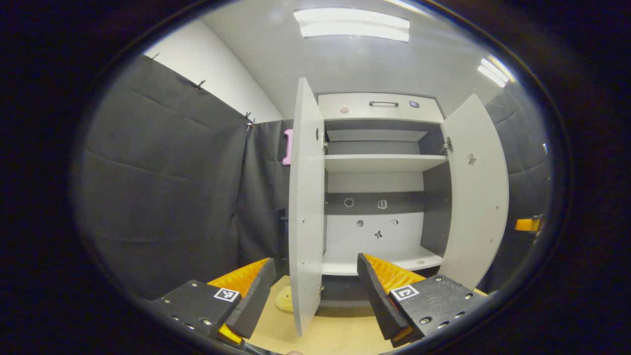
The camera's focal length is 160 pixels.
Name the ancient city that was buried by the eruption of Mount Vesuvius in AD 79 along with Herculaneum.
Pompeii
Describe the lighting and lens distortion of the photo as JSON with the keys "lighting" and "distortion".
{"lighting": "bright ceiling lights", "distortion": "strong fisheye"}
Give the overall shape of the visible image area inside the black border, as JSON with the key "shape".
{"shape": "oval"}
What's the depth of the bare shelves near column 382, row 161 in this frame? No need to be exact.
0.51m
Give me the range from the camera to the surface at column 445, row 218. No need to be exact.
0.40m
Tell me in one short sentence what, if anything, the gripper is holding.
The gripper is open and holding nothing.
